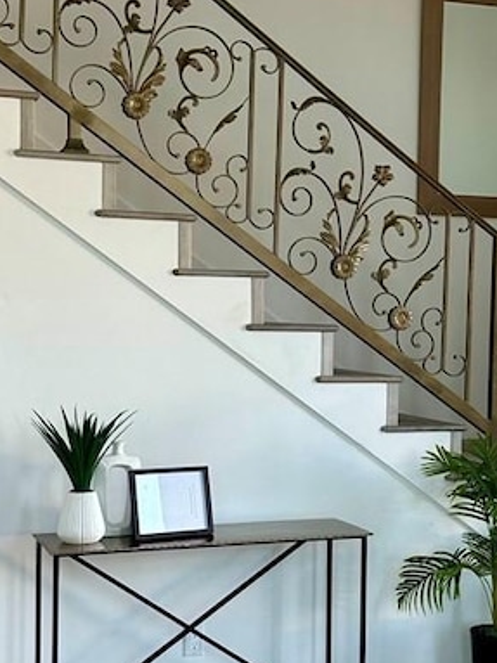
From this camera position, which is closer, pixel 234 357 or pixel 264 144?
pixel 234 357

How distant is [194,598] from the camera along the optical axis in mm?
4646

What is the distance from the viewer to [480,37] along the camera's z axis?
633 centimetres

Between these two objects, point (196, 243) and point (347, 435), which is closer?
point (347, 435)

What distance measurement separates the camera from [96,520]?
163 inches

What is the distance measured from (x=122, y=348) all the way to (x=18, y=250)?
49 centimetres

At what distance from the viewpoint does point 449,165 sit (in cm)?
628

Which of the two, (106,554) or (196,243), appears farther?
(196,243)

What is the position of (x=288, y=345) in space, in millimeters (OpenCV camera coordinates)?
(147, 51, 4697)

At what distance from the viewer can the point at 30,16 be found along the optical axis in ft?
18.7

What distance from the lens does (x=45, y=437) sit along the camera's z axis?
427 centimetres

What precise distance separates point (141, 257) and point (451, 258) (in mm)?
2218

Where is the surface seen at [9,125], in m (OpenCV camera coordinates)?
(-0.79, -0.69, 4.36)

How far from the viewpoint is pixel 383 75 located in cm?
620

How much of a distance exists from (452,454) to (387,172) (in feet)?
3.79

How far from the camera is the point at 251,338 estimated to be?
4652 millimetres

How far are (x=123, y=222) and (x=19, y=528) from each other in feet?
3.66

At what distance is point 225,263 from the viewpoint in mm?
5906

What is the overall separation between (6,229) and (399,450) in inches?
65.7

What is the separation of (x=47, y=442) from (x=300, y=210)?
2054mm

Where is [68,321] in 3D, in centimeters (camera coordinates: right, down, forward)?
(-62, -4, 448)
